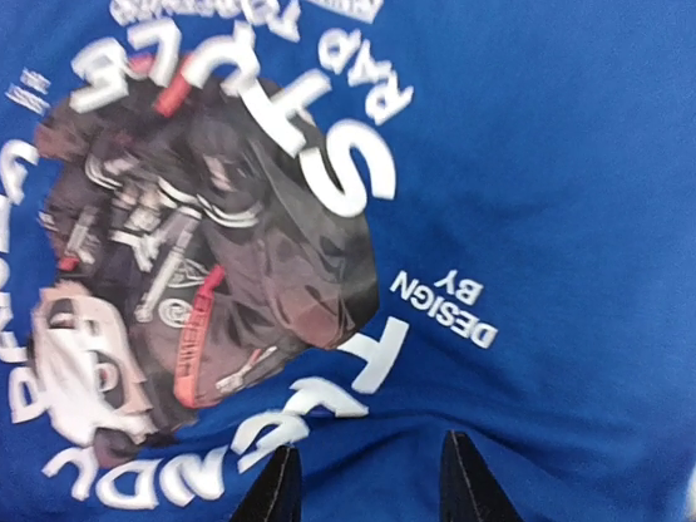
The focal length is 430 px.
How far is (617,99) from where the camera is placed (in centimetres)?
11.8

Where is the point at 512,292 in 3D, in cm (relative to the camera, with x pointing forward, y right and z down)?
(12.8, 5.1, 1.0)

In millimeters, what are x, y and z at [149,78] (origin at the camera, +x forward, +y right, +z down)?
(148, -79, -71)

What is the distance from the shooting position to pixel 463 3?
127mm

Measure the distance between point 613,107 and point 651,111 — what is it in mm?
15

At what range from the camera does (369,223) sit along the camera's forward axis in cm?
13.6

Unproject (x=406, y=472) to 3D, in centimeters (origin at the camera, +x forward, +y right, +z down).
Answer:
(13.4, 2.0, 7.2)

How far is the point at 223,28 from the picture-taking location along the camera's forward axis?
0.142 meters

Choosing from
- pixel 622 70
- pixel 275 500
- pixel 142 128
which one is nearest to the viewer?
pixel 275 500

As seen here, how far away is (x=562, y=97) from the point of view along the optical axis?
0.122 meters

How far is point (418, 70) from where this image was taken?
0.433 ft

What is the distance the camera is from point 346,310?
13.8 centimetres

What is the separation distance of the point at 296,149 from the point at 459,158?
5.3cm

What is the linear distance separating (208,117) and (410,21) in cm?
7.9

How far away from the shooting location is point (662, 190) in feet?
0.380

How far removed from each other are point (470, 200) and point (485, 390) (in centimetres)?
6.1

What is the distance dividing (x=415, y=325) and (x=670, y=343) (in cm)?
8.9

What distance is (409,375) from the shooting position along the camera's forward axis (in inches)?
5.33

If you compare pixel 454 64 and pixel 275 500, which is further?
pixel 454 64

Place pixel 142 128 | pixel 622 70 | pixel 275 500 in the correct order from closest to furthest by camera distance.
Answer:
pixel 275 500
pixel 622 70
pixel 142 128

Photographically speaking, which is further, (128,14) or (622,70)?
(128,14)

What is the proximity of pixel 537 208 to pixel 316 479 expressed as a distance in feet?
0.379

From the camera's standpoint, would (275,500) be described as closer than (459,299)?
Yes
